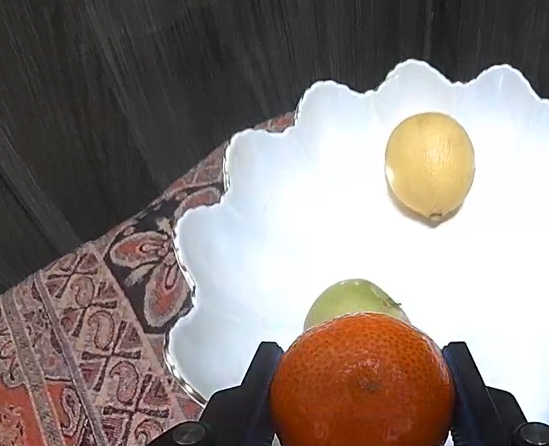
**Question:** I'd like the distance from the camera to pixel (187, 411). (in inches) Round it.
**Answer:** 8

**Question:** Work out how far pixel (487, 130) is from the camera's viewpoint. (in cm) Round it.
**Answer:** 25

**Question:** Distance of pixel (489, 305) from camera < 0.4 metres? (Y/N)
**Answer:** Y.

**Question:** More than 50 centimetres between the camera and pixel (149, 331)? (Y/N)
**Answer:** N.

